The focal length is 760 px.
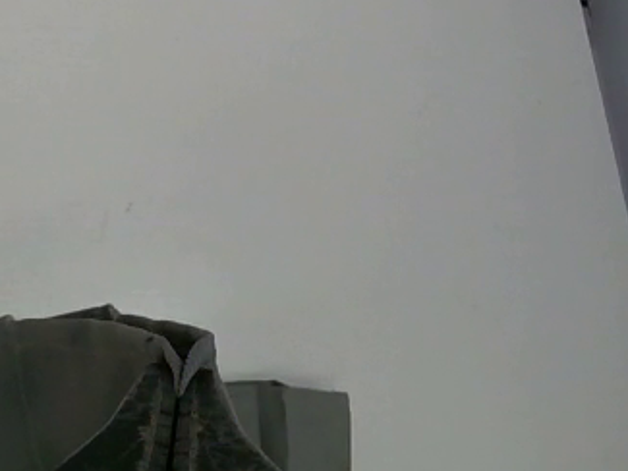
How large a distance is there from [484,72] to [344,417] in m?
0.306

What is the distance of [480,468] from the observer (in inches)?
20.93

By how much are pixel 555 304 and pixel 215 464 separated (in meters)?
0.560

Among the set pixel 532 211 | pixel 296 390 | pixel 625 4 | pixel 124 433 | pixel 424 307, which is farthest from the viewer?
pixel 625 4

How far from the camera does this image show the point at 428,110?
0.580 meters

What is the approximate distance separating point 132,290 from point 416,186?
0.233 metres

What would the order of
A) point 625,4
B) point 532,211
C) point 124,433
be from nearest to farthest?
1. point 124,433
2. point 532,211
3. point 625,4

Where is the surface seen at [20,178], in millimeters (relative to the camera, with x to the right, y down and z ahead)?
(-156, -31, 390)

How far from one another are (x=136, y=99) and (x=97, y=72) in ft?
0.088

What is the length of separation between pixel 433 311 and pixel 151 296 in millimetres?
212

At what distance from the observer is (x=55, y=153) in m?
0.405

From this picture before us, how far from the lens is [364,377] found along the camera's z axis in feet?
1.612

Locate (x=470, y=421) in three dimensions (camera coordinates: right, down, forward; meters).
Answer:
(0.108, 0.131, 0.536)

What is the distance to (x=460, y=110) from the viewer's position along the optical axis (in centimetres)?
59.9

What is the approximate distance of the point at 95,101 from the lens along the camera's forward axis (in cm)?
42.6

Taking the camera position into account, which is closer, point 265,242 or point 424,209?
point 265,242

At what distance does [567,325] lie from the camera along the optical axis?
61.6 cm

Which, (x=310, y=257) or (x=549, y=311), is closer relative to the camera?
(x=310, y=257)

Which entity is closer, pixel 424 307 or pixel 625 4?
pixel 424 307

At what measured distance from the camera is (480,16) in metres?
0.638

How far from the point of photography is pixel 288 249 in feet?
1.573

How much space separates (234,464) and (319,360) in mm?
387

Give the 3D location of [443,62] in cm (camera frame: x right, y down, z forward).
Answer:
(9.6, -12.9, 60.1)
